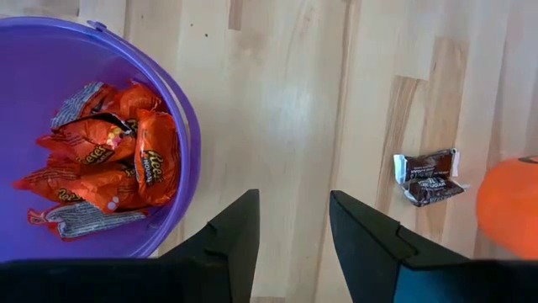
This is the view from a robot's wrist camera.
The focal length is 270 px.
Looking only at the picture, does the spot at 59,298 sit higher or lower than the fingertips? In the picture, the spot at 59,298 appears lower than the fingertips.
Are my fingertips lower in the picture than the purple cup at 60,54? Yes.
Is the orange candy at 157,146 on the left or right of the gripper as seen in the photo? Left, no doubt.
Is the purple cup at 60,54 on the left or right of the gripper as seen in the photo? Left, no doubt.
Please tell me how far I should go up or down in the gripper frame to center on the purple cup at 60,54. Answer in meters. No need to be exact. Move the gripper 0.06 meters up.
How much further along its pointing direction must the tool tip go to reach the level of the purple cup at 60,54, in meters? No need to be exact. The purple cup at 60,54 is 0.08 meters ahead.
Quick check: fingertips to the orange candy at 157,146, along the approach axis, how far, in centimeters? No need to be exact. Estimated 8 centimeters.
